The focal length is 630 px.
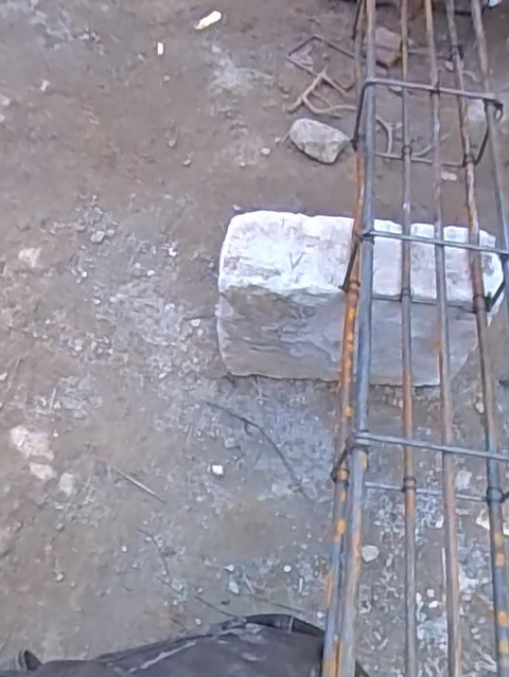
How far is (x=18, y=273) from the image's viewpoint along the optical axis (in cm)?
91.2

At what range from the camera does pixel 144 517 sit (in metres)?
0.703

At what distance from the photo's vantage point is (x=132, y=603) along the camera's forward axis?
656mm

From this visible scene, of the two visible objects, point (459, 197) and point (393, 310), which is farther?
point (459, 197)

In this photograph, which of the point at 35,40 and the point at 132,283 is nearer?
the point at 132,283

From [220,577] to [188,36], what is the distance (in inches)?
41.52

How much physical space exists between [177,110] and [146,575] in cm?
83.2

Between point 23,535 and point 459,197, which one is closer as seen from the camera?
point 23,535

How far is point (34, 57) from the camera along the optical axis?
123.8cm

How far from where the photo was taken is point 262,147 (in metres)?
1.084

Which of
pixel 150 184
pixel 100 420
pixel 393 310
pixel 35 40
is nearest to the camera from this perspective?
pixel 393 310

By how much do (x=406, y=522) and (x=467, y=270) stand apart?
292 mm

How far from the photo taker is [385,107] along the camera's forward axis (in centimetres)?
113.0

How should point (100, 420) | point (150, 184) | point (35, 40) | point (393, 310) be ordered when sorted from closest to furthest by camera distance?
point (393, 310), point (100, 420), point (150, 184), point (35, 40)

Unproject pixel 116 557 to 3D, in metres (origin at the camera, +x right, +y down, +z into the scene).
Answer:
(-0.149, 0.236, 0.680)

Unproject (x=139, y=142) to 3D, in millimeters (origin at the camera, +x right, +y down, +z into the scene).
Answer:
(-193, -330, 1091)

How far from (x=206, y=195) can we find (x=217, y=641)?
724 millimetres

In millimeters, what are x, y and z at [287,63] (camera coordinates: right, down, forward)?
(66, -536, 1254)

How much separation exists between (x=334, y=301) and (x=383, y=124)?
1.950 feet

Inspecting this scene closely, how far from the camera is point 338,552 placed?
47.3cm

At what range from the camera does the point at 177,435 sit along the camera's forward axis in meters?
0.764

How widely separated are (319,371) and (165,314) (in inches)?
9.21

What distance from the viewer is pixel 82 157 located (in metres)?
1.075
